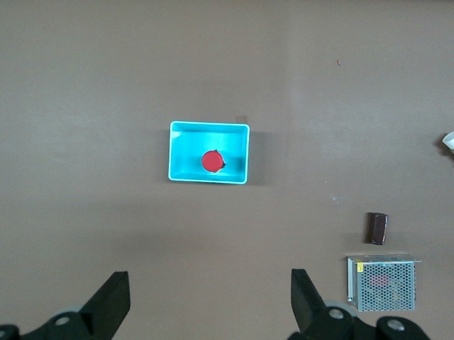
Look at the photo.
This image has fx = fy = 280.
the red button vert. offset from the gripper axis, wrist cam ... Up: 0.050 m
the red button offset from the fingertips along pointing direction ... 0.340 m
